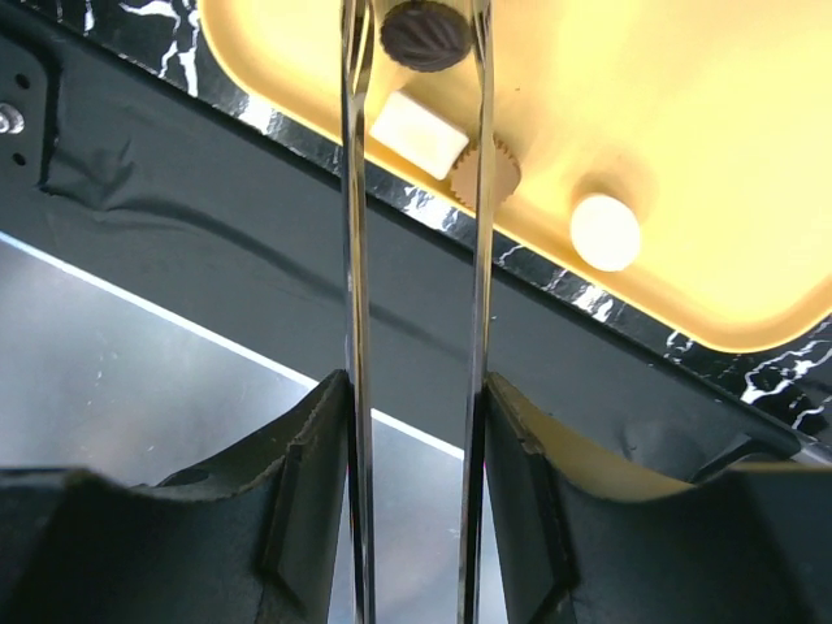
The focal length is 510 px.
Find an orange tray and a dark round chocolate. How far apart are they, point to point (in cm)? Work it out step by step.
Orange tray: at (676, 117), depth ~ 20.7 cm
Dark round chocolate: at (425, 34), depth ~ 18.9 cm
Gap in the image plane ~ 10.6 cm
Depth gap = 20.7 - 18.9 = 1.8 cm
Distance = sqrt(gap in the image plane**2 + depth gap**2) = sqrt(10.6**2 + 1.8**2) = 10.8 cm
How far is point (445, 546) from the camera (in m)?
0.399
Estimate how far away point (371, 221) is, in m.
0.251
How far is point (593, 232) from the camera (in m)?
0.222
